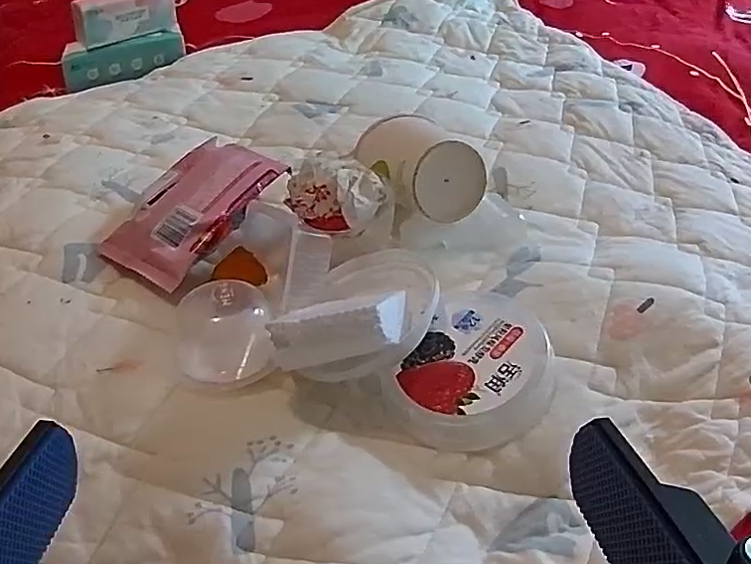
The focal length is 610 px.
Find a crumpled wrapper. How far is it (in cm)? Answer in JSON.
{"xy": [336, 195], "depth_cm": 36.0}
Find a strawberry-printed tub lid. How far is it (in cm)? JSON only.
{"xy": [470, 384], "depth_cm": 29.0}
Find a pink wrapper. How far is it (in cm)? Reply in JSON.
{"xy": [192, 210], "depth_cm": 39.6}
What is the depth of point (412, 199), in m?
0.37
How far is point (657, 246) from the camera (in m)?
0.38
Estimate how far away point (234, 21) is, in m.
0.82
